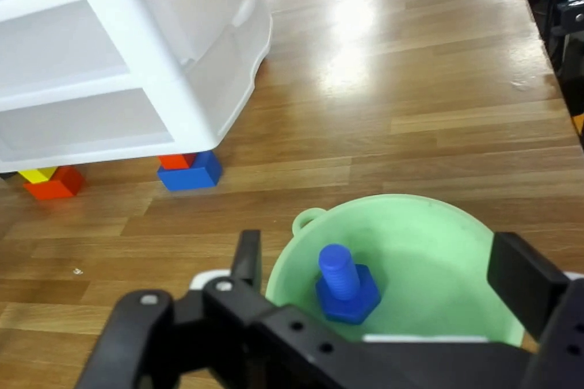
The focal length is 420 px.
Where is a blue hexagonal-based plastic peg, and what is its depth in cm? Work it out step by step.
Position in the image: (346, 288)
Edges: (317, 296), (369, 272)
Apparent span = sqrt((369 - 317)**2 + (296 - 272)**2) = 57 px
Actual span ~ 4.4 cm
Depth = focal length * actual span / apparent span = 420 * 4.4 / 57 = 32.4 cm
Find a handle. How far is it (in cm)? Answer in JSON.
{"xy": [313, 212], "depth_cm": 34.5}
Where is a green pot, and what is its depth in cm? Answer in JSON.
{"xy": [420, 242], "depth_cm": 32.5}
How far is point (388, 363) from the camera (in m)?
0.085
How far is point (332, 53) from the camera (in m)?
0.588
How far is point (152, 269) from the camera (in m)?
0.407
